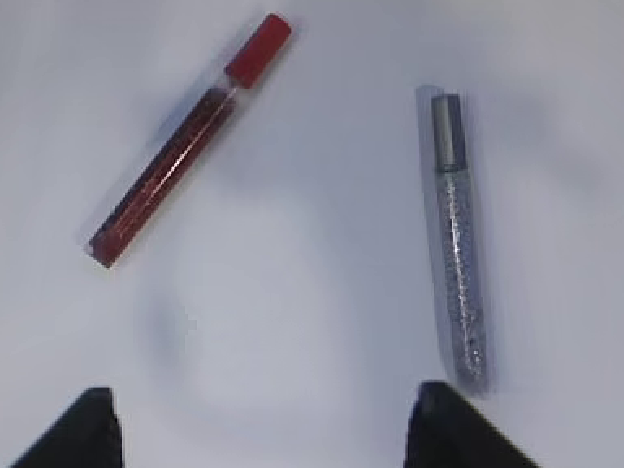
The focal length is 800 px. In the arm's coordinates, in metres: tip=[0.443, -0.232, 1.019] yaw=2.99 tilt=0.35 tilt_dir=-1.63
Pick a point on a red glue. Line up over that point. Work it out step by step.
Red glue: at (186, 140)
Going straight down, the gripper lands at: (267, 255)
Error right in the picture: about -0.035 m
Error up in the picture: about 0.050 m
Picture right, in the arm's axes = (cos(yaw), sin(yaw)) = (cos(2.99), sin(2.99)) = (-0.989, 0.151)
Picture up, in the arm's axes = (-sin(yaw), cos(yaw)) = (-0.151, -0.989)
Move = error right * picture right + error up * picture up = -0.035 * (-0.989, 0.151) + 0.050 * (-0.151, -0.989) = (0.027, -0.055) m
New position = tip + move = (0.443, -0.232) + (0.027, -0.055) = (0.470, -0.287) m
Length of the move = sqrt(0.027^2 + (-0.055)^2) = 0.061 m
Lined up already (within 0.02 m)? 0.061 >= 0.02, so no
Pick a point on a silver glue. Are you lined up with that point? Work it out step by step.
Silver glue: at (455, 241)
Going straight down, the gripper lands at: (267, 255)
Error right in the picture: about 0.080 m
Error up in the picture: about 0.007 m
Picture right, in the arm's axes = (cos(yaw), sin(yaw)) = (cos(2.99), sin(2.99)) = (-0.989, 0.151)
Picture up, in the arm's axes = (-sin(yaw), cos(yaw)) = (-0.151, -0.989)
Move = error right * picture right + error up * picture up = 0.080 * (-0.989, 0.151) + 0.007 * (-0.151, -0.989) = (-0.080, 0.005) m
New position = tip + move = (0.443, -0.232) + (-0.080, 0.005) = (0.363, -0.227) m
Length of the move = sqrt((-0.080)^2 + 0.005^2) = 0.080 m
Lined up (within 0.02 m)? 0.080 >= 0.02, so no
